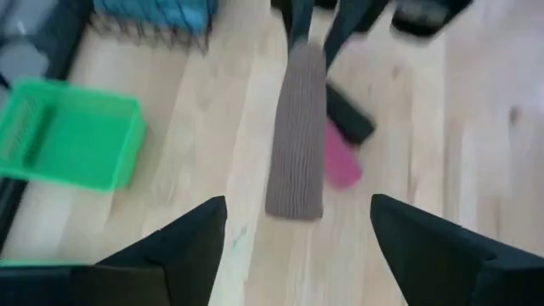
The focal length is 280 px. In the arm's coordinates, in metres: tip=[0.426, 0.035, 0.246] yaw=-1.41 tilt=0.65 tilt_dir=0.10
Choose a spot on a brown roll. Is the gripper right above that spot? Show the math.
Brown roll: pixel (297, 162)
Going straight down, the gripper lands at: (290, 213)
Error right in the image ≈ 0.004 m
Error up in the image ≈ 0.026 m
Image right, in the arm's axes = (cos(yaw), sin(yaw)) = (cos(-1.41), sin(-1.41)) = (0.160, -0.987)
Image up, in the arm's axes = (-sin(yaw), cos(yaw)) = (0.987, 0.160)
Move = error right · image right + error up · image up = 0.004 · (0.160, -0.987) + 0.026 · (0.987, 0.160) = (0.026, 0.000) m
Target = tip + move = (0.426, 0.035) + (0.026, 0.000) = (0.452, 0.035) m
Distance to move = √(0.026² + 0.000²) = 0.026 m
Lined up (within 0.02 m)? 0.026 ≥ 0.02, so no
